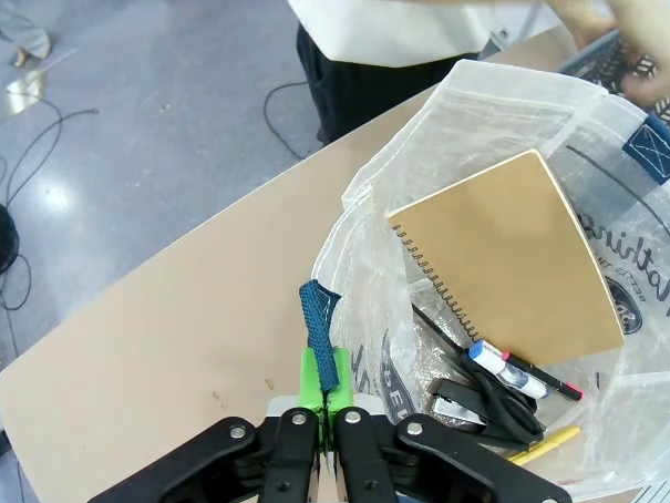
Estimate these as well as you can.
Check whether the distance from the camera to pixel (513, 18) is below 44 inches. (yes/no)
no

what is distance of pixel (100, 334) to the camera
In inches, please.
15.9 inches

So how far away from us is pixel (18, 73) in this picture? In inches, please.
71.1 inches

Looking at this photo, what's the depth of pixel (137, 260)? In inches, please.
55.4 inches

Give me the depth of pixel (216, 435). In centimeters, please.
9.0 centimeters

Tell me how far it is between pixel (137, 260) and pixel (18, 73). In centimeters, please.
178.1 centimeters

